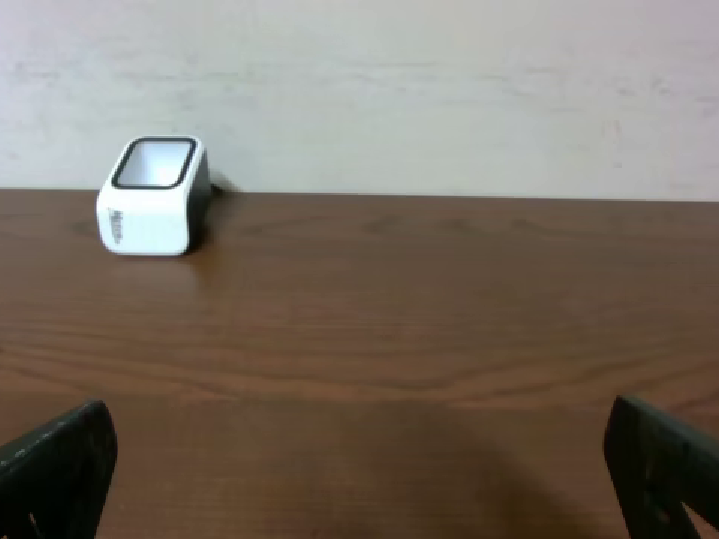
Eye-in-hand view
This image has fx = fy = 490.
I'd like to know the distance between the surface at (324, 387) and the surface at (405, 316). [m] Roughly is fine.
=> About 0.10 metres apart.
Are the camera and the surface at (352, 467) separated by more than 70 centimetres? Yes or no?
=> No
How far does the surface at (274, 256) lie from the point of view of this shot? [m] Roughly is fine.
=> About 0.47 metres from the camera.
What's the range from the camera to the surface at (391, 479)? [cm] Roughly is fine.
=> Roughly 27 centimetres.
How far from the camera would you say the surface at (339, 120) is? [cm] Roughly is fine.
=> 56 centimetres, roughly.
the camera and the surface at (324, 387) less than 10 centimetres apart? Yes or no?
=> No
